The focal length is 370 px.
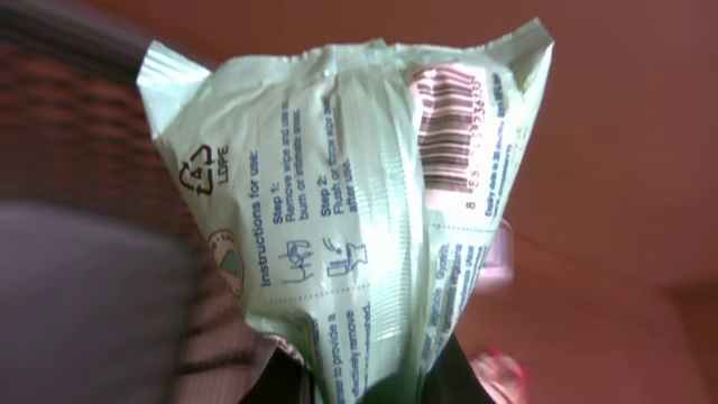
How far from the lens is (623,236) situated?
0.786 m

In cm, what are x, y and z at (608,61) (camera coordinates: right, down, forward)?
(30.2, -17.3, 43.9)

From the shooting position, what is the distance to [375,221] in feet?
0.215

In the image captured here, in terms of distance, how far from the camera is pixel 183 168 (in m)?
0.072

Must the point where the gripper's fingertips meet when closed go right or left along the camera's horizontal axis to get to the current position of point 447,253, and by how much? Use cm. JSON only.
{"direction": "right", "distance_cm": 1.7}

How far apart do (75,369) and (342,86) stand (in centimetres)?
41.8

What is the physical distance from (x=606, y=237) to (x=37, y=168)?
962 mm

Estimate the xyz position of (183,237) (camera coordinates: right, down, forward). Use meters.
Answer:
(-0.204, 0.039, 0.418)

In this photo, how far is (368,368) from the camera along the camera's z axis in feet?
0.210

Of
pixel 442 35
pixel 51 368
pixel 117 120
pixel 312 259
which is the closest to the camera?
pixel 312 259

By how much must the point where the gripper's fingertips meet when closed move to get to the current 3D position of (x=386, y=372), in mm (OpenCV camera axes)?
(6, -4, -31)

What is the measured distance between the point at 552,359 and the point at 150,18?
0.863 m

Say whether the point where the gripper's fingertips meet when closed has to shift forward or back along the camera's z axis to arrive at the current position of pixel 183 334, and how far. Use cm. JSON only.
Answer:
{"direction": "forward", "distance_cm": 29.4}

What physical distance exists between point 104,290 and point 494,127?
1.433 feet

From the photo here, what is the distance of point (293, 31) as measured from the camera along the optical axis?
1.468ft

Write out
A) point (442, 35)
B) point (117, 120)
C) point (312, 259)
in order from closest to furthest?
1. point (312, 259)
2. point (117, 120)
3. point (442, 35)

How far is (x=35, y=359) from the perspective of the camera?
33.0cm

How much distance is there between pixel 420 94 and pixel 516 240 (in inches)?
31.84

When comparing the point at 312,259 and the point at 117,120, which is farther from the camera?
the point at 117,120

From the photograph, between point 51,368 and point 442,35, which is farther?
point 442,35

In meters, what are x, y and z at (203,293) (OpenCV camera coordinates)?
(-0.180, 0.103, 0.416)

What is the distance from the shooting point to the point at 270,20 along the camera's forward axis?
437 mm

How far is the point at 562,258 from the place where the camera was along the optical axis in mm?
858

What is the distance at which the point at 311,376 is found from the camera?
2.50 inches

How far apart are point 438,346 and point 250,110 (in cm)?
5.8

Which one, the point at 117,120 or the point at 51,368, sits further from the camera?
the point at 51,368

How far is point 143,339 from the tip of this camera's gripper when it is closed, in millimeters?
374
